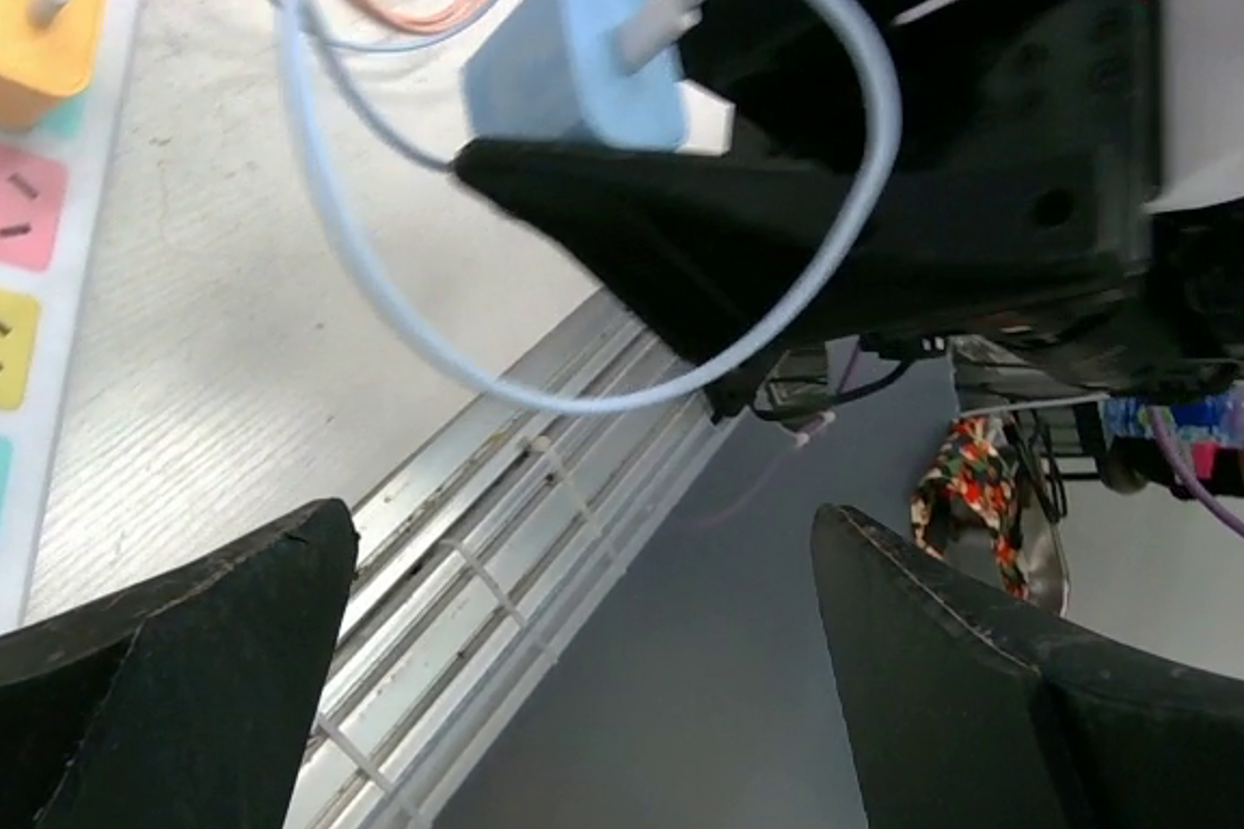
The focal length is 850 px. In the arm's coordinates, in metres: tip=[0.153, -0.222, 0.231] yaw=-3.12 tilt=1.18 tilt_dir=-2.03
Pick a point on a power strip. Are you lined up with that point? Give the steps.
Power strip: pixel (18, 197)
Going straight down, the gripper lands at: (136, 504)
Offset right in the picture ≈ -0.047 m
Offset up in the picture ≈ 0.090 m
Picture right, in the arm's axes = (cos(yaw), sin(yaw)) = (cos(-3.12), sin(-3.12)) = (-1.000, -0.022)
Picture up, in the arm's axes = (-sin(yaw), cos(yaw)) = (0.022, -1.000)
Move = offset right * picture right + offset up * picture up = -0.047 * (-1.000, -0.022) + 0.090 * (0.022, -1.000) = (0.049, -0.089) m
Goal = tip + move = (0.153, -0.222) + (0.049, -0.089) = (0.202, -0.311) m
Length of the move = sqrt(0.049^2 + (-0.089)^2) = 0.102 m
Lined up (within 0.02 m)? 0.102 >= 0.02, so no
